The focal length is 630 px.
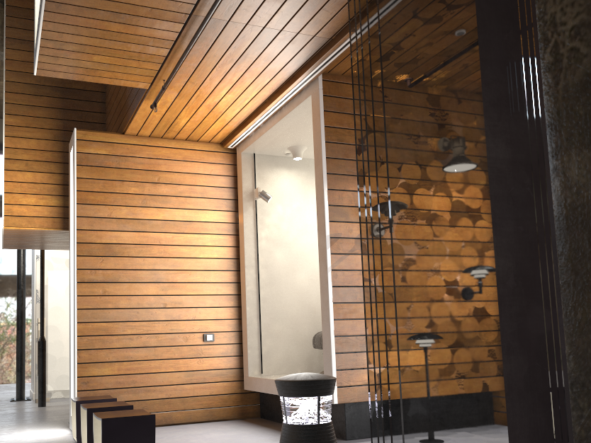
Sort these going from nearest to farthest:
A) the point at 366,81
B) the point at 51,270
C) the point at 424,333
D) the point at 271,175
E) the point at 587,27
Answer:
the point at 587,27 → the point at 424,333 → the point at 366,81 → the point at 271,175 → the point at 51,270

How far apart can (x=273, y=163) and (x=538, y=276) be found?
15.4 ft

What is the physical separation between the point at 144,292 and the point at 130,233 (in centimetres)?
63

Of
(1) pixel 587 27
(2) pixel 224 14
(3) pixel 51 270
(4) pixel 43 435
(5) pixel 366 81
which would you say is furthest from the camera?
(3) pixel 51 270

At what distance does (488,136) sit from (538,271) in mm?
617

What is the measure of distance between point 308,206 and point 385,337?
188 inches

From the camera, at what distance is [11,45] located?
24.6ft

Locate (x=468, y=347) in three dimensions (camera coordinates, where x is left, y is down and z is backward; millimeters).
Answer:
(-687, 502, -2498)

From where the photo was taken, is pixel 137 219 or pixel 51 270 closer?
pixel 137 219

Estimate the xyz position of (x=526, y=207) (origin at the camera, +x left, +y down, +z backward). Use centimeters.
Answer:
(-100, -6, -276)

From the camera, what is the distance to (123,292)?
6.34m

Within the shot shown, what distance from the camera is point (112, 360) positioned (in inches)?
242

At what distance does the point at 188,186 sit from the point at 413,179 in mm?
4628

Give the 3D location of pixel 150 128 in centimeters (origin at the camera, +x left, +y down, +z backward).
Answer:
(150, -96, -652)

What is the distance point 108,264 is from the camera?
6329 millimetres

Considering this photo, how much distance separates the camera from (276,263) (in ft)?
22.7

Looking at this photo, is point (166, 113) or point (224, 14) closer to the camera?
point (224, 14)

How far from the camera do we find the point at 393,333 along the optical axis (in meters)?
2.45

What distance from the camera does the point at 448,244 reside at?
8.36 feet

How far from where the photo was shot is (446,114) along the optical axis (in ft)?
8.74

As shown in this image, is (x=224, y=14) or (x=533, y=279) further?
(x=224, y=14)

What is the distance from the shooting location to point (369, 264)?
2.58m

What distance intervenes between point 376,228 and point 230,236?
451 cm
